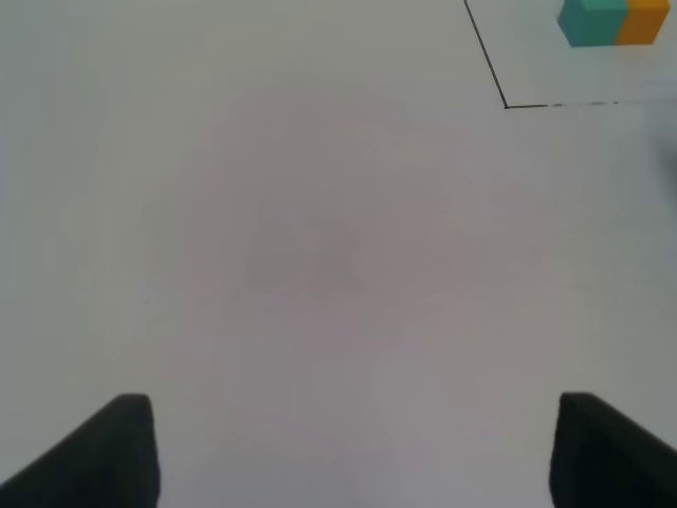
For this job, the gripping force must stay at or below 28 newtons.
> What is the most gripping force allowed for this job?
The most gripping force allowed is 28 newtons.
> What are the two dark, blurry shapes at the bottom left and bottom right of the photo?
They are the fingers of the gripper.
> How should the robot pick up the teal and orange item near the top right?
Grip opposite sides gently.
> distance from camera to the spot near column 614, row 20, in cm? Leave out the unit.
53.9
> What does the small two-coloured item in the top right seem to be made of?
It seems to be made of plastic or painted wood.
